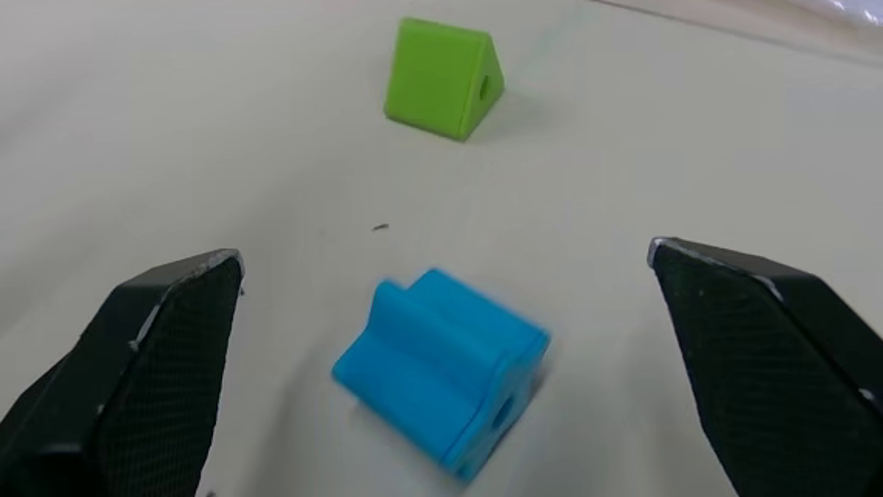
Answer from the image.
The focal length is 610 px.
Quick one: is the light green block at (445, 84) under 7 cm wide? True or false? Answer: True
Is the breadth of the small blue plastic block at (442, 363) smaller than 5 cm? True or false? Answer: True
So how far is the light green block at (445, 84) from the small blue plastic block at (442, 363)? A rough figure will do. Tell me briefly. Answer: Looks like 10 cm.
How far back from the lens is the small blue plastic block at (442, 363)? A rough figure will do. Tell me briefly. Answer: Looks like 11 cm.
